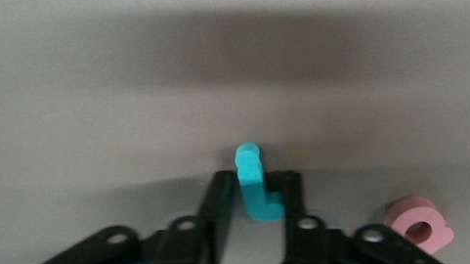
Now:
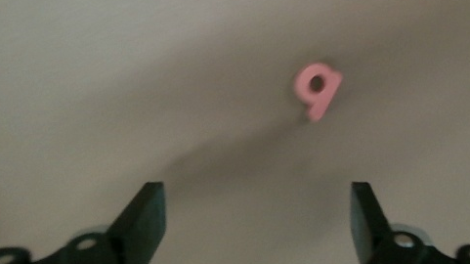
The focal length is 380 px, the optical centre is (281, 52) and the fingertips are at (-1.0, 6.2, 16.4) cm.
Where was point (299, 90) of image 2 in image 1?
[395, 227]
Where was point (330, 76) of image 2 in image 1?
[439, 231]
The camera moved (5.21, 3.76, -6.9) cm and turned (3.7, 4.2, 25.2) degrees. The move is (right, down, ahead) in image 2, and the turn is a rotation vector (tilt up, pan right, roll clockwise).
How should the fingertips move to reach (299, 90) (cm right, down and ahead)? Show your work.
In image 1: (395, 227)
Lens distortion: small
Corrected for the turn = (395, 227) rotated by (-3.7, -4.2, -25.2) degrees = (437, 192)
Parallax in x = 437 - 299 = 138 px
Pixels from centre = 437 - 281 = 156 px
Depth = (focal length × move right - pixels from centre × move ahead) / parallax = (380 × 5.21 - 156 × (-6.9)) / 138 = (1979.8 - (-1076.4)) / 138 = 3056.2 / 138 = 22.1 cm
Right of the camera = (x - centre x) × depth / focal length = (299 - 281) × 22.1 / 380 = 1.0 cm
Down from the camera = (y - centre y) × depth / focal length = (90 - 52) × 22.1 / 380 = 2.2 cm
Offset = (right, down, depth) - fingertips = (1.0, 2.2, 22.1) - (-1.0, 6.2, 16.4) = (2.0, -4.0, 5.7) cm
Is that point where the fingertips would close? no
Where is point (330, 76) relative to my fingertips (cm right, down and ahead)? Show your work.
In image 1: (439, 231)
Lens distortion: small
Corrected for the turn = (439, 231) rotated by (-3.7, -4.2, -25.2) degrees = (477, 175)
Parallax in x = 477 - 330 = 147 px
Pixels from centre = 477 - 281 = 196 px
Depth = (focal length × move right - pixels from centre × move ahead) / parallax = (380 × 5.21 - 196 × (-6.9)) / 147 = (1979.8 - (-1352.4)) / 147 = 3332.2 / 147 = 22.7 cm
Right of the camera = (x - centre x) × depth / focal length = (330 - 281) × 22.7 / 380 = 2.9 cm
Down from the camera = (y - centre y) × depth / focal length = (76 - 52) × 22.7 / 380 = 1.4 cm
Offset = (right, down, depth) - fingertips = (2.9, 1.4, 22.7) - (-1.0, 6.2, 16.4) = (3.9, -4.8, 6.3) cm
Is that point where the fingertips would close? no
